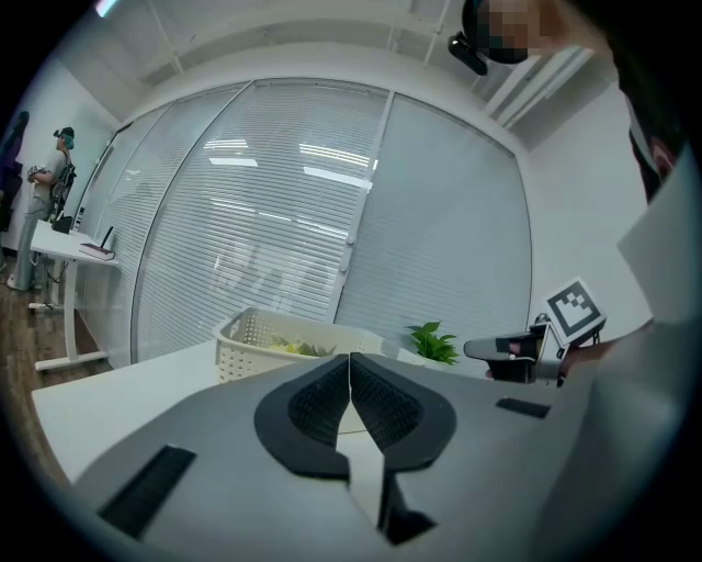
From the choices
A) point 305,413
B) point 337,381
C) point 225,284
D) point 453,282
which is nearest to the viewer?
point 305,413

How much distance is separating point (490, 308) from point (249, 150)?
4.668 ft

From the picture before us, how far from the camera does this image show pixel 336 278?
1.944 feet

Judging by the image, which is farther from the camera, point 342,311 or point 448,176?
point 448,176

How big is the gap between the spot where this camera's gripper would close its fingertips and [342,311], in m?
0.49

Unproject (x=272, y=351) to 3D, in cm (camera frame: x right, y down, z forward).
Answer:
(-9.2, 8.7, 17.7)

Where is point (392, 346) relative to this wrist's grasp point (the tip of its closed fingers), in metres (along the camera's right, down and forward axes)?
(0.094, 0.112, 0.270)

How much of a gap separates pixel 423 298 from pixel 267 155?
0.96 meters

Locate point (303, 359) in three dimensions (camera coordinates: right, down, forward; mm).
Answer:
(-57, 100, 187)

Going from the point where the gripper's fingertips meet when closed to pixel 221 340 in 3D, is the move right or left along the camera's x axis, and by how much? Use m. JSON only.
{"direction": "left", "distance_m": 0.156}

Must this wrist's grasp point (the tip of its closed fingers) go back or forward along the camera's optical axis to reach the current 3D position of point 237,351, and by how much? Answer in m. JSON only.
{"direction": "forward", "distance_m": 0.052}

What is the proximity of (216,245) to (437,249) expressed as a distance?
0.93 metres

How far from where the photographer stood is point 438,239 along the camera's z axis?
65.9 cm

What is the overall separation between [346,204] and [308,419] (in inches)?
26.63

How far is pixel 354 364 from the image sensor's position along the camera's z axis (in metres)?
0.10

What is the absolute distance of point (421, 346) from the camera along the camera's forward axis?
1.687 feet

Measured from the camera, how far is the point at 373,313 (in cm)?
60.4

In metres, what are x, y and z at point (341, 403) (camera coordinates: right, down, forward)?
(-0.006, 0.084, 0.096)

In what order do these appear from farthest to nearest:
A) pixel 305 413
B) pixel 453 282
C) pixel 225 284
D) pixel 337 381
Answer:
pixel 453 282 > pixel 225 284 > pixel 337 381 > pixel 305 413

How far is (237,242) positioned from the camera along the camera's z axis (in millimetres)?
583

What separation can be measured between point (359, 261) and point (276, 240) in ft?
1.07

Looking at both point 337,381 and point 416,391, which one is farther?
point 337,381

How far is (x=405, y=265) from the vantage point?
63.3cm

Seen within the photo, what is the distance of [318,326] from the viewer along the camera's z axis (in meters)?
0.44

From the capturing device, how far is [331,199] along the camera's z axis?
63.1 cm

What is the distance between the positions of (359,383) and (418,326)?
0.59 metres

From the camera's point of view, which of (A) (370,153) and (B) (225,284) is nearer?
(B) (225,284)
